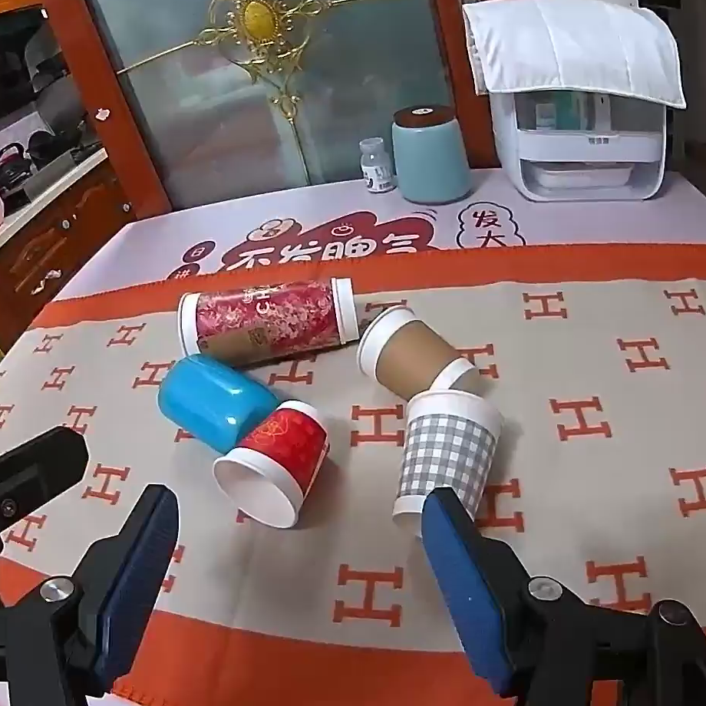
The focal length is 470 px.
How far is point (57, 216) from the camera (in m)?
1.63
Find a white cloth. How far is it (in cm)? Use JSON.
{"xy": [523, 42], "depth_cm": 42.7}
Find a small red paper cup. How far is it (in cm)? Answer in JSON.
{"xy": [268, 475], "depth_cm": 31.5}
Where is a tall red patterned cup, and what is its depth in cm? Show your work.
Location: (285, 319)
Edges: (179, 333), (355, 314)
Span in the image = sqrt((355 - 179)^2 + (333 - 314)^2) = 177 px
True span ≈ 17.2 cm
Distance = focal length * true span / span in the image = 470 * 17.2 / 177 = 45.7 cm
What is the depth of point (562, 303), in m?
0.44
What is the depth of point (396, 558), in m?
0.31
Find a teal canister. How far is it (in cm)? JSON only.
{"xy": [430, 149], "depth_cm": 59.7}
